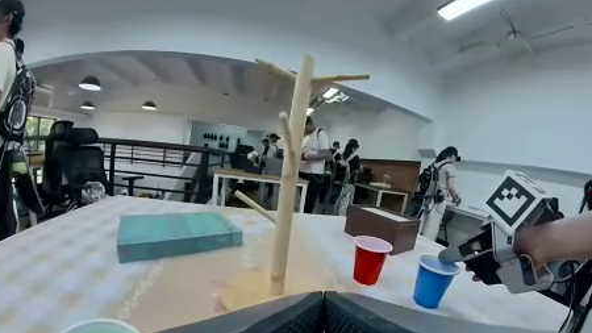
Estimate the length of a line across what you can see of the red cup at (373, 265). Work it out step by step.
Physical size ≈ 9.2 cm
Edge pixels: (373, 237), (373, 283)
Size in the image = 283 - 237 = 46 px
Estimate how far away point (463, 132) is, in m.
3.056
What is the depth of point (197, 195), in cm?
250.4
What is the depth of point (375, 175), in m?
5.208
